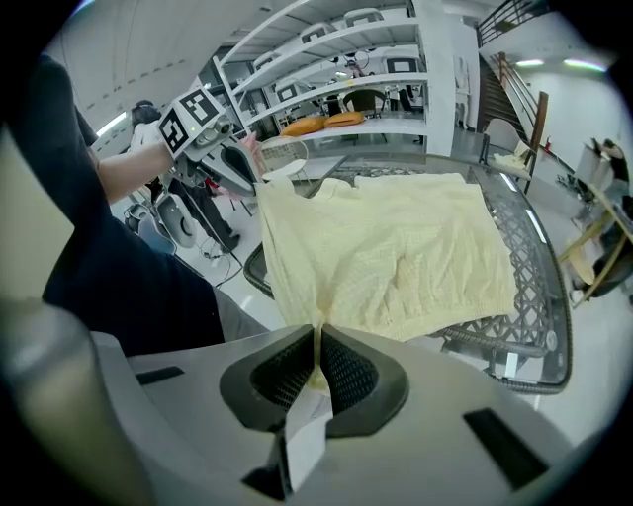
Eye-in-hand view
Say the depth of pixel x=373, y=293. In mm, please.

168 mm

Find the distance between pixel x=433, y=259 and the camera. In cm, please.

17.6 cm

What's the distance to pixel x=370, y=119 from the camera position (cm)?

124.7 cm

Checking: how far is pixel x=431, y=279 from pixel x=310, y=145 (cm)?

267.0 cm

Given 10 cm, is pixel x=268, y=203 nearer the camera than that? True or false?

false

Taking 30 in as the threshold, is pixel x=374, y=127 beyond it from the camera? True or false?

true

